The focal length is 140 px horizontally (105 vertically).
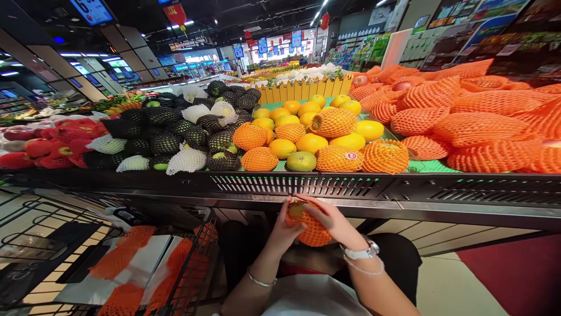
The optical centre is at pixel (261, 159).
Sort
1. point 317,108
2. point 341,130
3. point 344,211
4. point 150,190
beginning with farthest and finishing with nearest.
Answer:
point 150,190 → point 317,108 → point 344,211 → point 341,130

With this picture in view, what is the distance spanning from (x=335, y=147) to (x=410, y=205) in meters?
0.316

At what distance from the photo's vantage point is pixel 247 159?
360 millimetres

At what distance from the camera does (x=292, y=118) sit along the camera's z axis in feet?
1.608

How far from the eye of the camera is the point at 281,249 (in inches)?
10.19

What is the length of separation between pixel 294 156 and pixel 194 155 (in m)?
0.287

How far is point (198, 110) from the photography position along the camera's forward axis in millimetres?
494

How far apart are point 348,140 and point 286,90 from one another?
55.1cm

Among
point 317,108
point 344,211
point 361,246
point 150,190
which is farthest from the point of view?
point 150,190

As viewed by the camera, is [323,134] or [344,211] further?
[344,211]

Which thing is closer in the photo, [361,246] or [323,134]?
[361,246]

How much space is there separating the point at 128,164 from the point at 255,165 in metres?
0.411

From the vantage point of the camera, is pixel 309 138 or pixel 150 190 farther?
pixel 150 190

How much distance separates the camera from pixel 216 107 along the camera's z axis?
0.490 metres

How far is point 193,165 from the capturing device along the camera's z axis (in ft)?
1.246

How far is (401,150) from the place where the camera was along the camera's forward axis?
277 mm

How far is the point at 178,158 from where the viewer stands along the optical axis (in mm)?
394

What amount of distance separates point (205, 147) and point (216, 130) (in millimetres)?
84

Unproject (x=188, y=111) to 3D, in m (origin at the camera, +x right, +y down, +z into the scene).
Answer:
(-0.263, -0.232, 0.498)

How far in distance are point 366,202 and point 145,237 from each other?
0.829m

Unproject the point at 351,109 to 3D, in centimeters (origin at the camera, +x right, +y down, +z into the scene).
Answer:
(30.4, -22.8, 46.9)

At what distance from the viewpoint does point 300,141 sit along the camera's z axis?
0.384 metres

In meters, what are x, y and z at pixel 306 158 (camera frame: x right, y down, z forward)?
(0.103, -0.004, 0.321)
